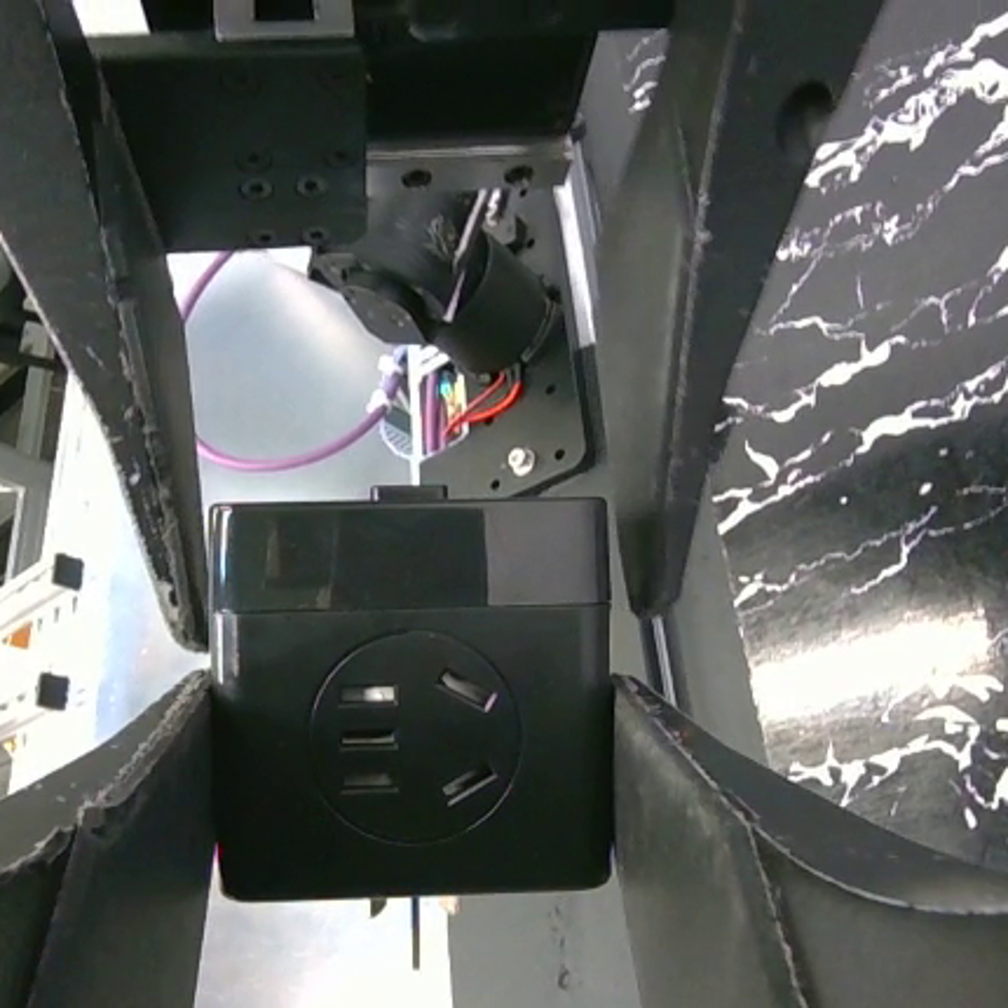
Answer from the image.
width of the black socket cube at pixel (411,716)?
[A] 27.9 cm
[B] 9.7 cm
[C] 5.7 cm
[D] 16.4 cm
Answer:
C
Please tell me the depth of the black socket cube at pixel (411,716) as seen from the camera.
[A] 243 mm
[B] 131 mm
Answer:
B
